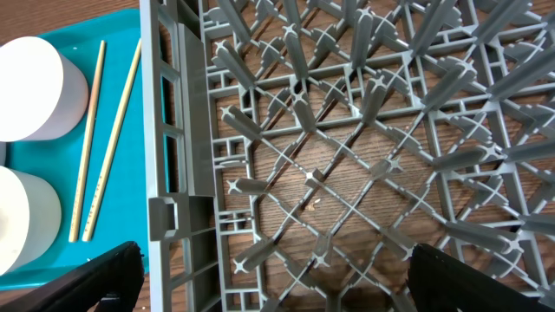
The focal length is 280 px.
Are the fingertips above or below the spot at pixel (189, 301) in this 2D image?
above
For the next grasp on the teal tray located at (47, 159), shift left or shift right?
left
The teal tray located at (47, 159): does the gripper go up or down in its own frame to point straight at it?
down
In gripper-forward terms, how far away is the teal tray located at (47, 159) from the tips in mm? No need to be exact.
~234 mm
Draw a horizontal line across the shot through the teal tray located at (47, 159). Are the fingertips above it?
no
